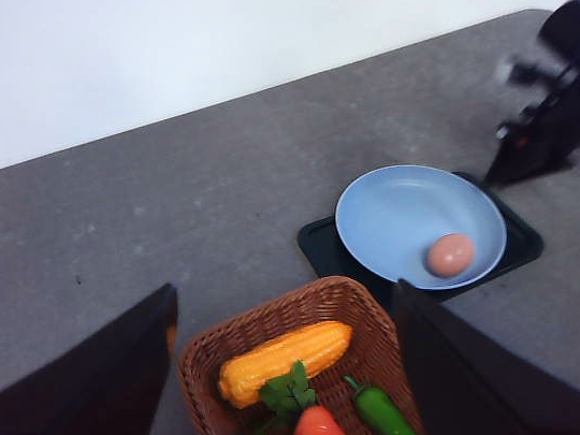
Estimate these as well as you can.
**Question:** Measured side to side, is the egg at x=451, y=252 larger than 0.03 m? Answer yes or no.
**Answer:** yes

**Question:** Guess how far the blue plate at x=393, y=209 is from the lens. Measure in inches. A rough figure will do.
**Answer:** 26 in.

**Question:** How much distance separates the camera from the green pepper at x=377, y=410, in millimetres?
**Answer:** The green pepper at x=377, y=410 sits about 423 mm away.

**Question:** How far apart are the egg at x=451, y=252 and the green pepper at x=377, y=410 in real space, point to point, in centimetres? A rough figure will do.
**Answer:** approx 21 cm

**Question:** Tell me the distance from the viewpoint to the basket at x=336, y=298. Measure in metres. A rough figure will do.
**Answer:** I'd estimate 0.50 m.

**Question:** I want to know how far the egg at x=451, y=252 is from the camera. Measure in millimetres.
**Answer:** Approximately 567 mm.

